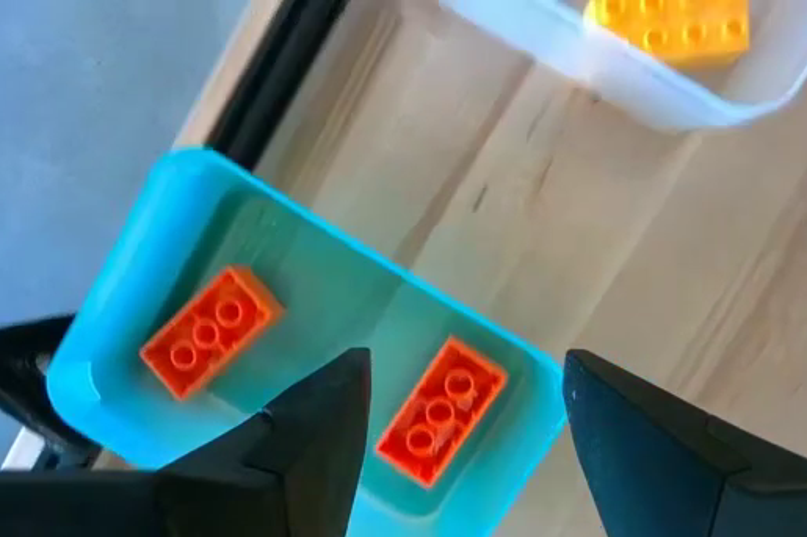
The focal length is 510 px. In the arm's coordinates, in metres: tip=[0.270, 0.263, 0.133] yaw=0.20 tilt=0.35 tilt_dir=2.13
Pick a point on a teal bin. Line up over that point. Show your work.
Teal bin: pixel (130, 320)
Going straight down, the gripper lands at: (488, 320)
Gap right in the image ≈ -0.167 m
Gap up in the image ≈ 0.001 m
Image right, in the arm's axes = (cos(yaw), sin(yaw)) = (cos(0.20), sin(0.20)) = (0.980, 0.199)
Image up, in the arm's axes = (-sin(yaw), cos(yaw)) = (-0.199, 0.980)
Move = gap right × image right + gap up × image up = -0.167 × (0.980, 0.199) + 0.001 × (-0.199, 0.980) = (-0.164, -0.032) m
Goal = tip + move = (0.270, 0.263) + (-0.164, -0.032) = (0.106, 0.231) m
Length of the move = √((-0.164)² + (-0.032)²) = 0.167 m
Lined up before the move (within 0.02 m)? 0.167 ≥ 0.02, so no
